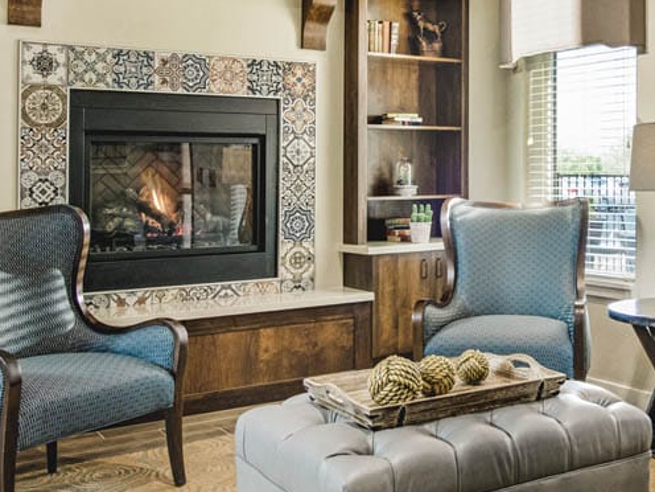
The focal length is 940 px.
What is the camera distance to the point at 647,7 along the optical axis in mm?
4112

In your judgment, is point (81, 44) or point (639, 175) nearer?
point (639, 175)

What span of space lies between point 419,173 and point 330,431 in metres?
2.98

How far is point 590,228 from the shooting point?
4.64 metres

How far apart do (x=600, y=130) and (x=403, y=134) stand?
1.21m

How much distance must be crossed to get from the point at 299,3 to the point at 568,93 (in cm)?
149

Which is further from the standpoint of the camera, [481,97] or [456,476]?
[481,97]

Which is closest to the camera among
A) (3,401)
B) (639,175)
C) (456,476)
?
(456,476)

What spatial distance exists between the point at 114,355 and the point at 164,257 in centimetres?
115

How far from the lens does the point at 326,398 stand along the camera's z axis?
275 cm

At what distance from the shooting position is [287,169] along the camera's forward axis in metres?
4.99

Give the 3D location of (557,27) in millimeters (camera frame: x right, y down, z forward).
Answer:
(1131, -1078, 4488)

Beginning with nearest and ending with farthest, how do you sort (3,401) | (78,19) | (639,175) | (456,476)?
(456,476), (3,401), (639,175), (78,19)

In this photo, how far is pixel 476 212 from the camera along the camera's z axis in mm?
4160

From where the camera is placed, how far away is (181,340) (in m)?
3.56

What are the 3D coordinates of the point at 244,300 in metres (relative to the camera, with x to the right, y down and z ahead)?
(-0.39, 0.26, 4.82)

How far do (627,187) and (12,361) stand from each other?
2766 mm

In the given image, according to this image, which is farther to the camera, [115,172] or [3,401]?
[115,172]

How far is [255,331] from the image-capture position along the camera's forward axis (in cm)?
461

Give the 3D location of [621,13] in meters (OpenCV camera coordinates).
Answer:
(1.34, -1.06, 4.11)

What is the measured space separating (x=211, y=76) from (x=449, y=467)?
291cm

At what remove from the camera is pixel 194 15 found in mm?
4743

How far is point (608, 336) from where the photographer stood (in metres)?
4.46
